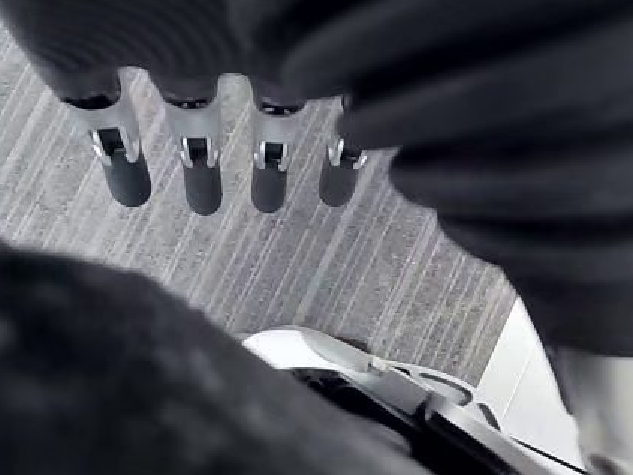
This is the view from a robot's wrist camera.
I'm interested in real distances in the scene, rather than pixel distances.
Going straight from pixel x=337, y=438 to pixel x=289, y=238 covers 51.3cm.
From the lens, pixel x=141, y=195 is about 18.1cm away.
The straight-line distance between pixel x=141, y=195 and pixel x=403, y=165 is 13.5cm.
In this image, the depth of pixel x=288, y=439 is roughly 6.7cm.
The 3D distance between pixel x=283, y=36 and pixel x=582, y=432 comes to 9.4cm.
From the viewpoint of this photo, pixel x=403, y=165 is 7.5cm away.
